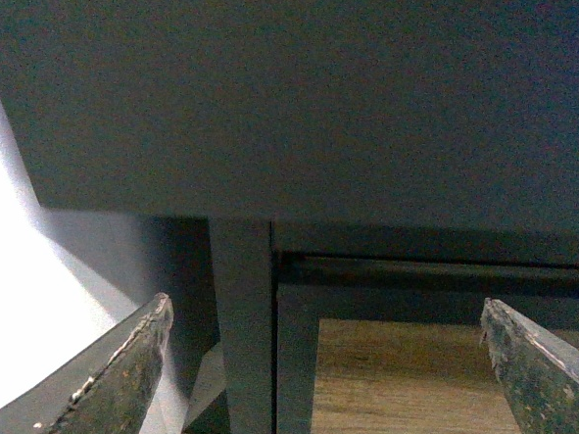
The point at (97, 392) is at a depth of 2.7 inches.
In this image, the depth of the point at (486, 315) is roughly 3.9 inches.
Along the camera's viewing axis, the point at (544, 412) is 3.1 inches out.
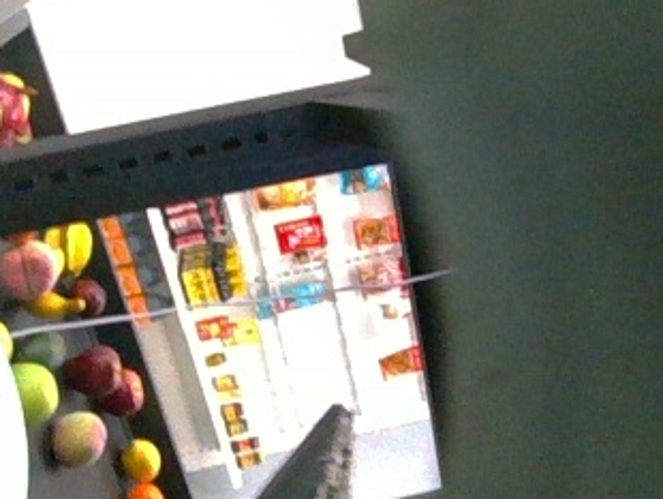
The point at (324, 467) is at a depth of 3.6 inches.
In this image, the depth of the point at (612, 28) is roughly 2.3 inches.
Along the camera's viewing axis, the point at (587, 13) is 2.3 inches out.
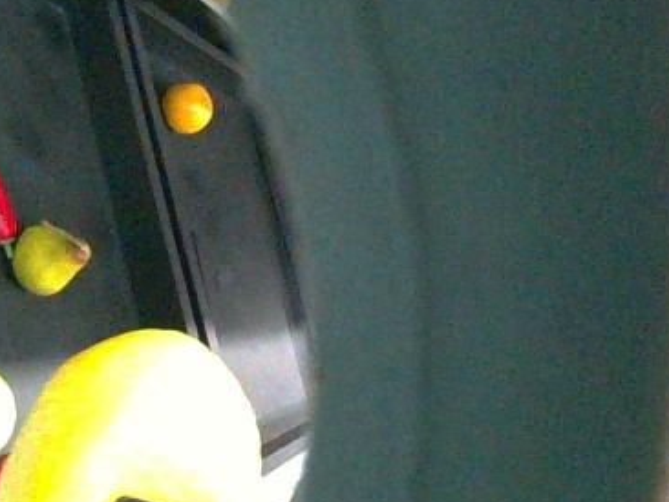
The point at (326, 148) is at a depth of 2.6 inches.
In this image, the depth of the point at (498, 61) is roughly 2.1 inches.
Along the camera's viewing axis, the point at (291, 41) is 2.5 inches out.
